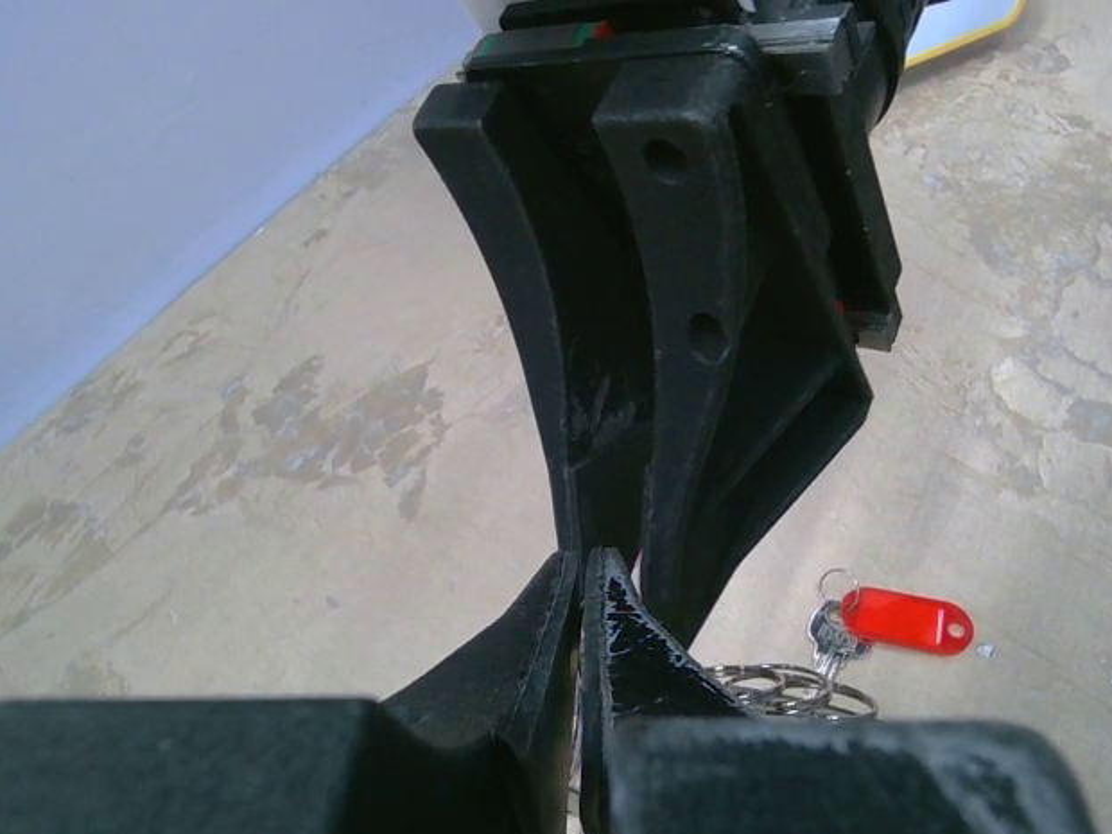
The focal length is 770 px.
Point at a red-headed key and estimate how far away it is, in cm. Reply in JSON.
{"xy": [903, 619], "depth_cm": 29.5}
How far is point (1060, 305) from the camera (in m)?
0.379
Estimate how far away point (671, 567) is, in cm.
15.8
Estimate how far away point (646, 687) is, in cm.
8.2
